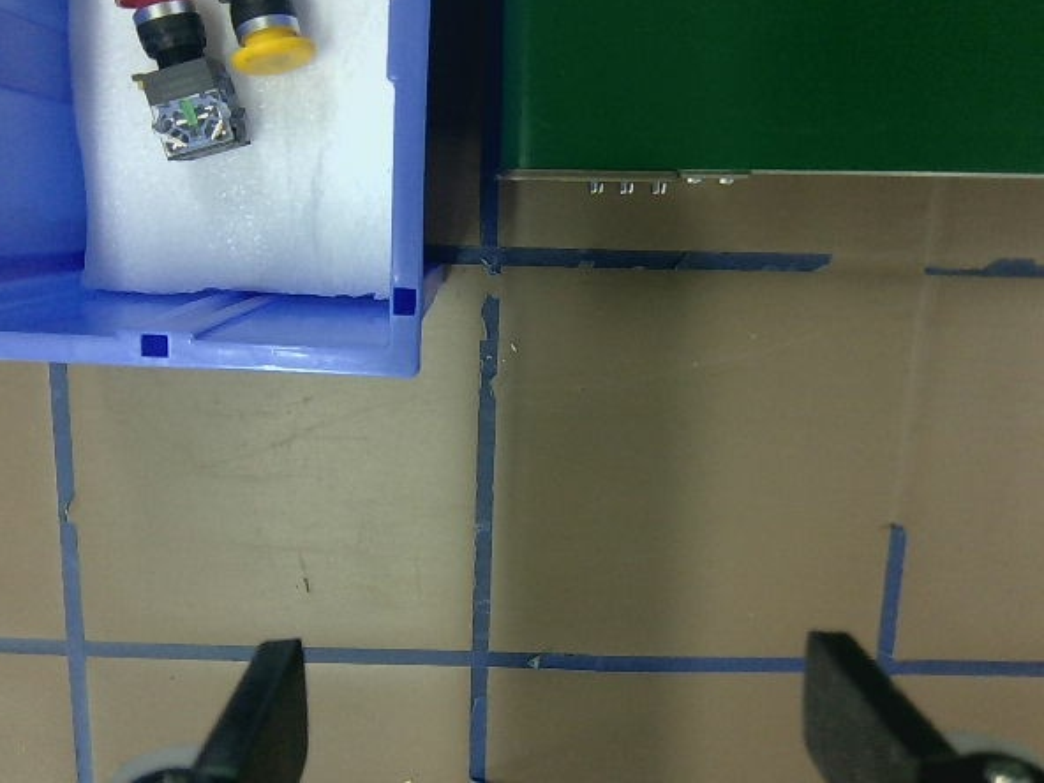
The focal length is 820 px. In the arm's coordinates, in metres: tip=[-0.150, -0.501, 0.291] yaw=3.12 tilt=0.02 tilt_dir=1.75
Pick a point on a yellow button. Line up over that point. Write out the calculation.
Yellow button: pixel (274, 50)
Going straight down, the gripper lands at: (508, 394)
Error right in the image ≈ -0.105 m
Error up in the image ≈ 0.170 m
Image right, in the arm's axes = (cos(yaw), sin(yaw)) = (cos(3.12), sin(3.12)) = (-1.000, 0.022)
Image up, in the arm's axes = (-sin(yaw), cos(yaw)) = (-0.022, -1.000)
Move = error right * image right + error up * image up = -0.105 * (-1.000, 0.022) + 0.170 * (-0.022, -1.000) = (0.101, -0.172) m
Target = tip + move = (-0.150, -0.501) + (0.101, -0.172) = (-0.049, -0.673) m
Distance to move = sqrt(0.101^2 + (-0.172)^2) = 0.199 m
Lined up before moving (within 0.02 m)? 0.199 >= 0.02, so no
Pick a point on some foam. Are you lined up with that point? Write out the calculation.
Foam: pixel (286, 214)
Going straight down, the gripper lands at: (508, 394)
Error right in the image ≈ -0.108 m
Error up in the image ≈ 0.099 m
Image right, in the arm's axes = (cos(yaw), sin(yaw)) = (cos(3.12), sin(3.12)) = (-1.000, 0.022)
Image up, in the arm's axes = (-sin(yaw), cos(yaw)) = (-0.022, -1.000)
Move = error right * image right + error up * image up = -0.108 * (-1.000, 0.022) + 0.099 * (-0.022, -1.000) = (0.106, -0.101) m
Target = tip + move = (-0.150, -0.501) + (0.106, -0.101) = (-0.044, -0.602) m
Distance to move = sqrt(0.106^2 + (-0.101)^2) = 0.146 m
Lined up (within 0.02 m)? 0.146 >= 0.02, so no
